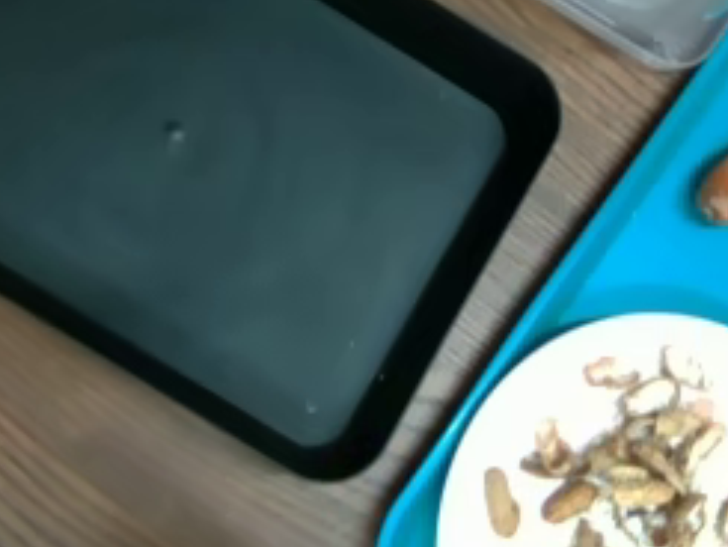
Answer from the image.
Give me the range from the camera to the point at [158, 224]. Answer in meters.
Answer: 0.389 meters.
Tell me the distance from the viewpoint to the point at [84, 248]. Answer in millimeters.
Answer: 383 millimeters.
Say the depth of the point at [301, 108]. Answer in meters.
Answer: 0.403 meters.
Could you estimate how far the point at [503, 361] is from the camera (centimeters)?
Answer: 40.1 centimeters.
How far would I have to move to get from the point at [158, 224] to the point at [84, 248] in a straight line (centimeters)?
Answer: 3.1 centimeters.
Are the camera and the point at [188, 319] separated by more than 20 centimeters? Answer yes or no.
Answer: Yes.
